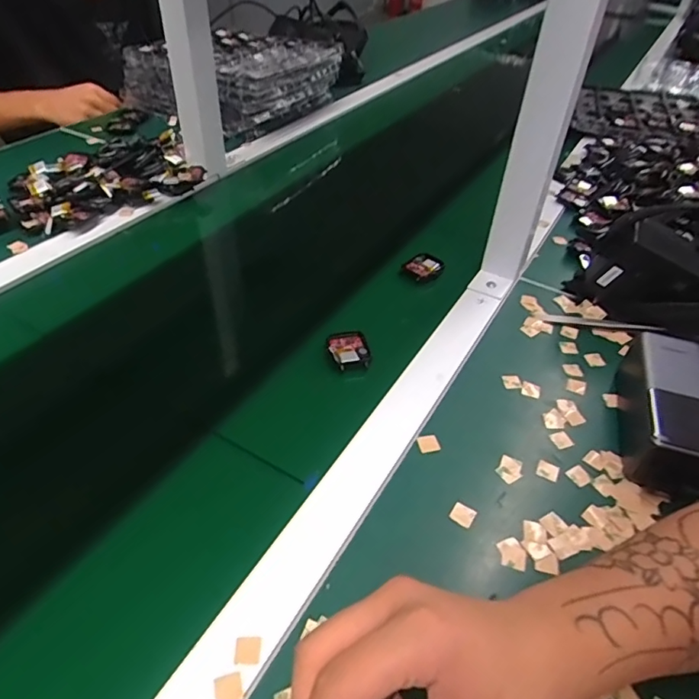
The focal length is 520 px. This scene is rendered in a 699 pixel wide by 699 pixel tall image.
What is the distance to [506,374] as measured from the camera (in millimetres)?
480

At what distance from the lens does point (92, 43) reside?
3.596ft

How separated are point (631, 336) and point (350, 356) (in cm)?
28.4

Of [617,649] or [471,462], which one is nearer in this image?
[617,649]

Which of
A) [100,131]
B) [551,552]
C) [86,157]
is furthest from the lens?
[100,131]

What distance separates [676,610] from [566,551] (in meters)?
0.097

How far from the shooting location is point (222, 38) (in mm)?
1019

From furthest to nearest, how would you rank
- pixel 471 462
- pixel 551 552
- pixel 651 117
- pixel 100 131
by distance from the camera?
pixel 651 117
pixel 100 131
pixel 471 462
pixel 551 552

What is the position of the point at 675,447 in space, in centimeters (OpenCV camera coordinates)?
(22.7, 6.8, 36.6)

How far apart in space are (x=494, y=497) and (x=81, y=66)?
1175 mm

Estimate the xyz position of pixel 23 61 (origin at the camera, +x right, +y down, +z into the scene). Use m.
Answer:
(-0.640, -0.565, 1.029)

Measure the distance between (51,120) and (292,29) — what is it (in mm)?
563

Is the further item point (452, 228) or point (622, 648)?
point (452, 228)

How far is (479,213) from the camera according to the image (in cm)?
56.8

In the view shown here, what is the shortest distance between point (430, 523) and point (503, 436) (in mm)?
103

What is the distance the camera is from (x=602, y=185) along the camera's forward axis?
0.786 metres

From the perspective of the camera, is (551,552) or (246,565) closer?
(551,552)

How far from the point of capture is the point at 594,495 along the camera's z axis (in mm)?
390

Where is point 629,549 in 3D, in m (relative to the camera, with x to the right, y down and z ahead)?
(0.159, 0.114, 0.297)

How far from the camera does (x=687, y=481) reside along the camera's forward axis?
373 millimetres

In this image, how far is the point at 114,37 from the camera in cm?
116.7

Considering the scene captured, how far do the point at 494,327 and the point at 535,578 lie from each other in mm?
263

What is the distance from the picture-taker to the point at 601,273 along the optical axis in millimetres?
534
